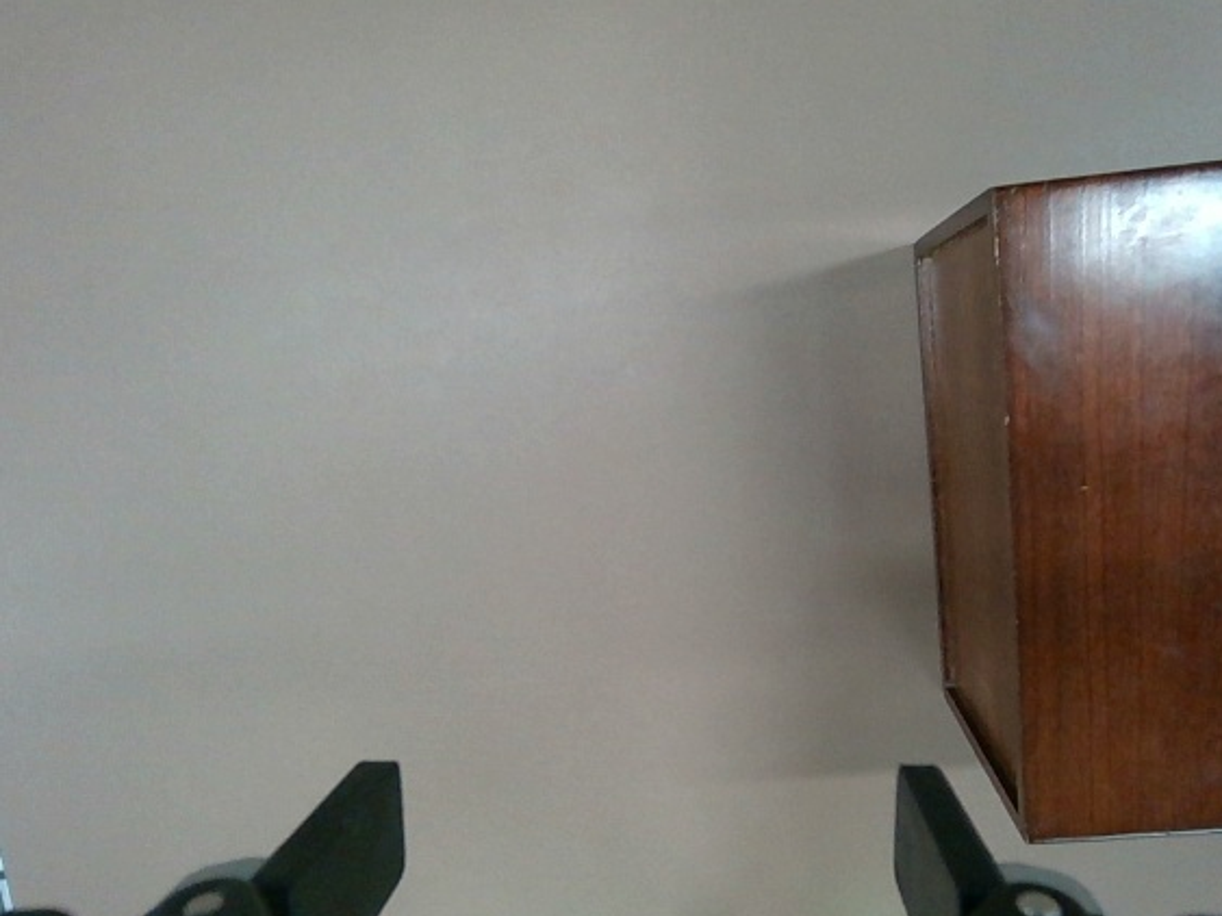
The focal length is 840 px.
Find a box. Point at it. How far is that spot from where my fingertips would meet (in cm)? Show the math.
Where the fingertips would meet: at (648, 809), depth: about 16.4 cm
Box: at (1192, 482), depth: about 41.7 cm
Ahead = object depth - fingertip depth = 41.7 - 16.4 = 25.3 cm
Right of the fingertips: about 25.5 cm
Down from the fingertips: about -6.6 cm
Straight-line distance = sqrt(ahead^2 + right^2 + down^2) = sqrt(25.3^2 + 25.5^2 + (-6.6)^2) = 36.5 cm
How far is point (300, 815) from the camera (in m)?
0.713
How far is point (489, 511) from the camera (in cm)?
66.2
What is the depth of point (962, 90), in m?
0.592
